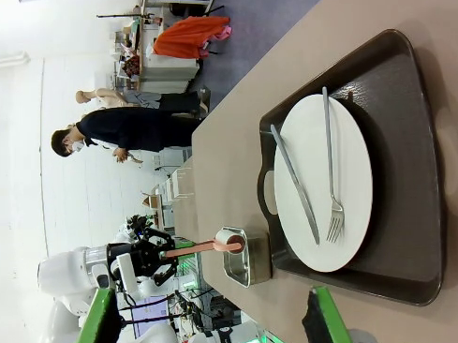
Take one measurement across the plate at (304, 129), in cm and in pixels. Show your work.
Real span ≈ 23.8 cm
Opposite edges: (323, 108), (323, 271)
Span in the image = 271 − 108 = 163 px
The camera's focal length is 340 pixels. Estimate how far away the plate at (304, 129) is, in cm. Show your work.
Distance = focal length × real span ÷ span in the image = 340 × 23.8 ÷ 163 = 49.6 cm
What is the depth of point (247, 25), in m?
2.675
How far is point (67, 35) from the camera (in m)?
3.566
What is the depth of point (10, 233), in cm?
357.4
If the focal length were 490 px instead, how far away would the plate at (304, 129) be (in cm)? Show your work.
Distance = focal length × real span ÷ span in the image = 490 × 23.8 ÷ 163 = 71.5 cm
